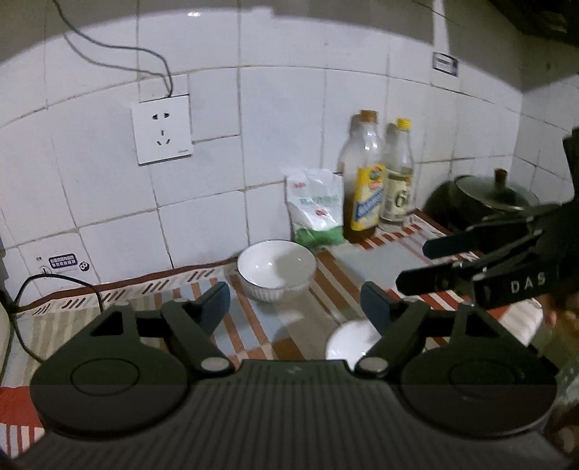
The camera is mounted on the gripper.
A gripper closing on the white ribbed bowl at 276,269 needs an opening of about 11.7 centimetres.
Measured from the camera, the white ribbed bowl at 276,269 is 44.1 centimetres away.
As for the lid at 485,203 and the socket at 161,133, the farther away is the lid.
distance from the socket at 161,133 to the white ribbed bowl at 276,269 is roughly 28.1 centimetres
